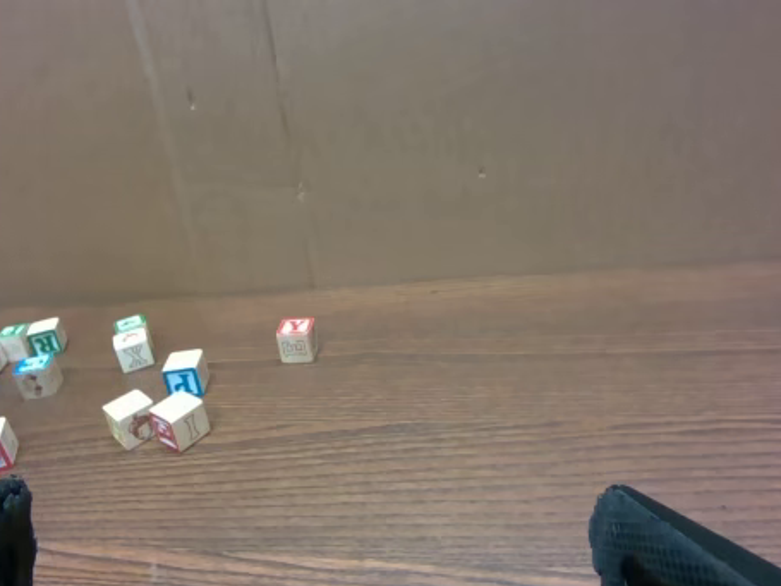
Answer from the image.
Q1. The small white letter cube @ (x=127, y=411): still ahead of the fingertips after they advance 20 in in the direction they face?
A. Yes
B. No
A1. B

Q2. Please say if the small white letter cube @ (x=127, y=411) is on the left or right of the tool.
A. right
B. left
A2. B

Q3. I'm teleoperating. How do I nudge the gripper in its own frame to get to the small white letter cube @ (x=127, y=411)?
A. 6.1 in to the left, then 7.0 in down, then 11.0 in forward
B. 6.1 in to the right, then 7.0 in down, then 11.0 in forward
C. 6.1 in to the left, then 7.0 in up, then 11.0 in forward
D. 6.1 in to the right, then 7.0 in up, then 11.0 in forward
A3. A

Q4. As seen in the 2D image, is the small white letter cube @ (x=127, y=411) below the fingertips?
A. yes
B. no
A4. B

